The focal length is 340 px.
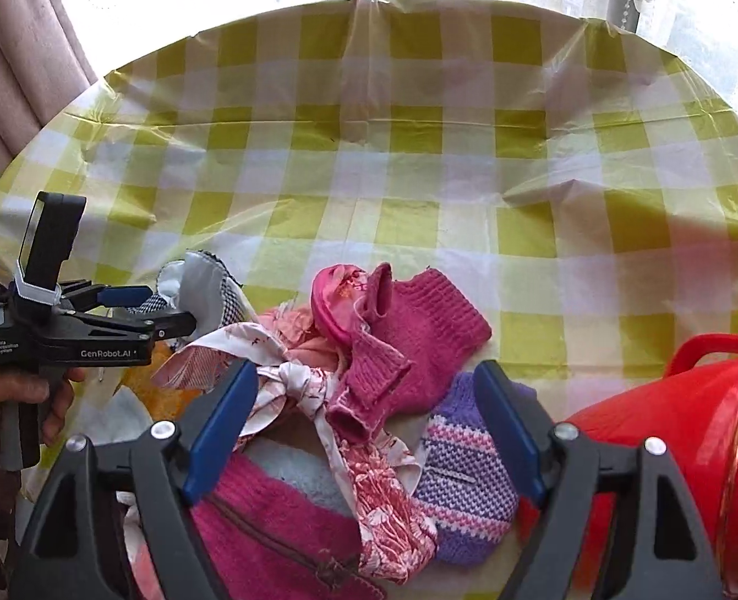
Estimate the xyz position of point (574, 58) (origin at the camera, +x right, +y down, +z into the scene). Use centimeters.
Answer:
(22.2, -25.0, 24.2)

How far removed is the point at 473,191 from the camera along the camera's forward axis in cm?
31.5

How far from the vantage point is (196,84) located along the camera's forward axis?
0.333m

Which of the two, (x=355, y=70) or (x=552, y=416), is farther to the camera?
(x=355, y=70)

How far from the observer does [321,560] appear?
0.159 m

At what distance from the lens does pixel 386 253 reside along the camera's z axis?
11.80 inches

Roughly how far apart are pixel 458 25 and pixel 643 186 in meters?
0.246

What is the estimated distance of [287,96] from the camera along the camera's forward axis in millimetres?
334

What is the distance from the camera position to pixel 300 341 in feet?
0.751

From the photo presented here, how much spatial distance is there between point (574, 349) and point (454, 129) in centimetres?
24.8

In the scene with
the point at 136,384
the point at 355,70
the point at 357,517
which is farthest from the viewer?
the point at 355,70

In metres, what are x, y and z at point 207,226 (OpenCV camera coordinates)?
(-0.179, -0.079, 0.341)

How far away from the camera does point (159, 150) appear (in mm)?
346

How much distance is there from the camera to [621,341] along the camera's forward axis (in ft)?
0.753

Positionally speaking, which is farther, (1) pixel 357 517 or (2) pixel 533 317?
(2) pixel 533 317

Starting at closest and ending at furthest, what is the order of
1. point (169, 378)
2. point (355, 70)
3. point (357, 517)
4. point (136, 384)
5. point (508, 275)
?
point (357, 517) → point (169, 378) → point (136, 384) → point (508, 275) → point (355, 70)

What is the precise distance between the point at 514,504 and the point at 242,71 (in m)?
0.496

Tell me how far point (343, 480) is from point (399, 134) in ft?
1.069

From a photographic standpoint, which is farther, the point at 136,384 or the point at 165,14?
the point at 165,14

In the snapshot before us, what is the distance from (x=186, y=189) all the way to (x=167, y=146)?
7.3 centimetres

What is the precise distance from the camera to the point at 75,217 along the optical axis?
145 mm

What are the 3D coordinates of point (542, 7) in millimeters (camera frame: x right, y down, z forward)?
(192, -309, 226)

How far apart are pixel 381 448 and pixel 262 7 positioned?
480mm
